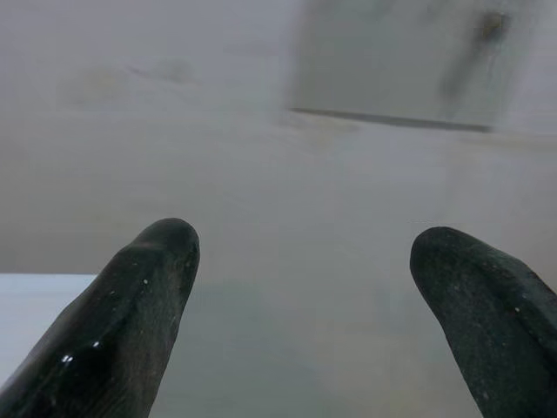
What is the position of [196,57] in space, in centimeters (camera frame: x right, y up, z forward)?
(-10.3, 18.3, 43.0)

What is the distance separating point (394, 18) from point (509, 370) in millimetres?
450

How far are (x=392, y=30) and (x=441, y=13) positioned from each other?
0.062 m

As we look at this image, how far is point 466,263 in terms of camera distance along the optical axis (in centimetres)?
7.8

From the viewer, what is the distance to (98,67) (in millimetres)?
429

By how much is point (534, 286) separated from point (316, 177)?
441 mm

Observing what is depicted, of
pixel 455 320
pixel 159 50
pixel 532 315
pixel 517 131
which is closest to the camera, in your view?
pixel 532 315

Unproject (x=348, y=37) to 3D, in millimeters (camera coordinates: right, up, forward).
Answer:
(81, 205, 429)

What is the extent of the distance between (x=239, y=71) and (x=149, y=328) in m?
0.417

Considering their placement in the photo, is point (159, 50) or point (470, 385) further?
point (159, 50)

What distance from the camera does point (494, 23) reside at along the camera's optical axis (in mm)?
434

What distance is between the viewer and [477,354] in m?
0.075

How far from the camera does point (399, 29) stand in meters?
0.428

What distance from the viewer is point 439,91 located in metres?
0.464

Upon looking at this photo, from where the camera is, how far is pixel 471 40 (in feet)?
1.443

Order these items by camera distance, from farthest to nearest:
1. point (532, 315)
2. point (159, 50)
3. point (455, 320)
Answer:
point (159, 50)
point (455, 320)
point (532, 315)

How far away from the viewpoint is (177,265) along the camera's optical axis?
8.4 centimetres

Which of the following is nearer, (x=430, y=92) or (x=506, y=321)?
(x=506, y=321)

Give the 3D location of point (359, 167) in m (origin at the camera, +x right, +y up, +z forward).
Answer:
(0.111, 0.056, 0.502)

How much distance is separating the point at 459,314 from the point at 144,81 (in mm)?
452

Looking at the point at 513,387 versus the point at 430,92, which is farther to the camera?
the point at 430,92

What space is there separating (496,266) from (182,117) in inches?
17.37

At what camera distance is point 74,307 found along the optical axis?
0.203ft
